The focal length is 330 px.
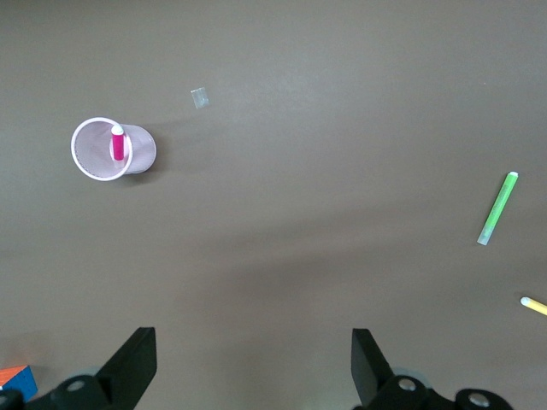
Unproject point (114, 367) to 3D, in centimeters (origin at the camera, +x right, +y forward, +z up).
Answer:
(-5.7, 11.5, -5.6)

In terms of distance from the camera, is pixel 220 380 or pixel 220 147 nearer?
pixel 220 147

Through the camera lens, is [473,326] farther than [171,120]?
Yes

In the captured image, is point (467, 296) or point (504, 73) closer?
point (504, 73)

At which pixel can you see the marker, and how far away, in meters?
(117, 143), 0.482 meters

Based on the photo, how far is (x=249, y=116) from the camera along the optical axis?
0.55m

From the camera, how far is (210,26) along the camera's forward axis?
525 mm

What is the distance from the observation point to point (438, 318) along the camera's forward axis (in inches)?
23.78

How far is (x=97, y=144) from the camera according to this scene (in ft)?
1.73

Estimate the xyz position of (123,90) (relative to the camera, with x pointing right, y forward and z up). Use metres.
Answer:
(-0.254, 0.548, 0.196)

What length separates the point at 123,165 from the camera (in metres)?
0.55

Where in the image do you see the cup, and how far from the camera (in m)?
(144, 151), 0.520 m

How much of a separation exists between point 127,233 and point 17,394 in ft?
1.74

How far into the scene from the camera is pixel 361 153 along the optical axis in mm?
555

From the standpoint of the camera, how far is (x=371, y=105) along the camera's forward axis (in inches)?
21.25

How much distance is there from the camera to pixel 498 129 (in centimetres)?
54.0

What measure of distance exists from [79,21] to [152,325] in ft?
1.77

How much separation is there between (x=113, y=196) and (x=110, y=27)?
278mm

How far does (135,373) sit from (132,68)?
0.54 metres
